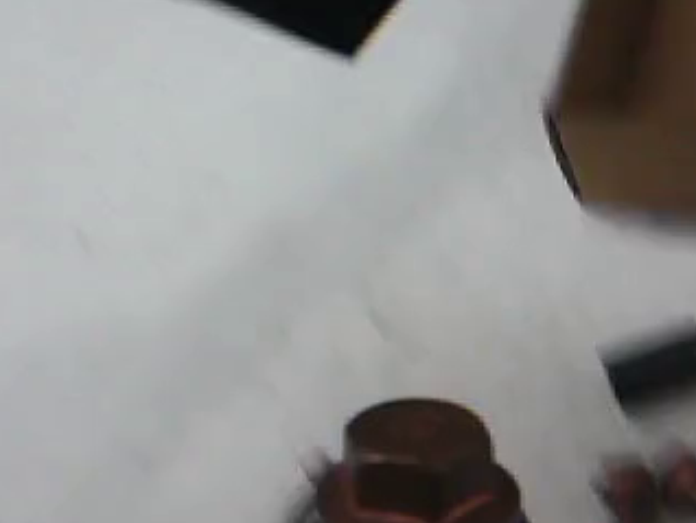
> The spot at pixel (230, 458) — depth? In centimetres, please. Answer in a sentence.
The spot at pixel (230, 458) lies at roughly 39.5 cm from the camera.
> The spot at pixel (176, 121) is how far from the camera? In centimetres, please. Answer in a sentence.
The camera sees the spot at pixel (176, 121) at a depth of 51.1 cm.
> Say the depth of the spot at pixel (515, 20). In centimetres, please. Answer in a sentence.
The spot at pixel (515, 20) lies at roughly 45.8 cm from the camera.
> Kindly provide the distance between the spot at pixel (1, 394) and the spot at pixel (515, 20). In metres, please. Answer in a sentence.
The spot at pixel (1, 394) and the spot at pixel (515, 20) are 0.269 m apart.
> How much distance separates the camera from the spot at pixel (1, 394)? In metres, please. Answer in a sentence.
Relative to the camera, the spot at pixel (1, 394) sits at a depth of 0.459 m.
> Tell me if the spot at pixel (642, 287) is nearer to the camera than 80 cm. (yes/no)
yes
